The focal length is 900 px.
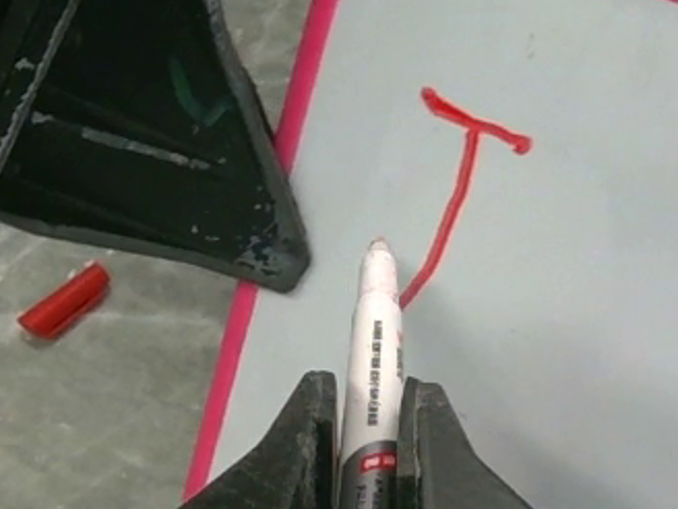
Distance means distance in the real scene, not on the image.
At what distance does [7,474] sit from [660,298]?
0.270 m

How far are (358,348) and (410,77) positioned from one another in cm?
8.0

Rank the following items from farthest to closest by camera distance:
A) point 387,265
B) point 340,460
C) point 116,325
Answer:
1. point 116,325
2. point 387,265
3. point 340,460

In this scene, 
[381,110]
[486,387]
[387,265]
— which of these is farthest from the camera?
[486,387]

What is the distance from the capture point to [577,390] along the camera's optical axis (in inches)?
9.51

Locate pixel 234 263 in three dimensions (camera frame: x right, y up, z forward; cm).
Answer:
(-2.5, -0.2, 22.4)

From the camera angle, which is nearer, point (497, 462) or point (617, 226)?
point (617, 226)

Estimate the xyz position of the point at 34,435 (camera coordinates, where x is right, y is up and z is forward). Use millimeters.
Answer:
(-125, -75, 379)

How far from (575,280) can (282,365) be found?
0.270 ft

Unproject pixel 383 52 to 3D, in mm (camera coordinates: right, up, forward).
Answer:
(11, 47, 211)

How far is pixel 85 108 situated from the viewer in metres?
0.192

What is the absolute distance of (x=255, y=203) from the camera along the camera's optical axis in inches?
8.58

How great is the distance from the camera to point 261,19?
506 millimetres

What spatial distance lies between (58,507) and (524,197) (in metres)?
0.245

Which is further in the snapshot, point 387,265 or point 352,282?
point 352,282

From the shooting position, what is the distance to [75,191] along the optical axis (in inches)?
7.96

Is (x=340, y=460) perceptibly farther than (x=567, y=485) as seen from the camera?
No

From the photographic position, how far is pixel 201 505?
0.096m

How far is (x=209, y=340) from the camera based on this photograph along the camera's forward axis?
16.21 inches

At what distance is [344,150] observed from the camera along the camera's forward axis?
0.726 feet

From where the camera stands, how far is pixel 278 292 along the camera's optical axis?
0.238 metres

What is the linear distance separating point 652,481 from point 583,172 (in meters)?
0.097

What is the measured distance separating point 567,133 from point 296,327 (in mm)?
87
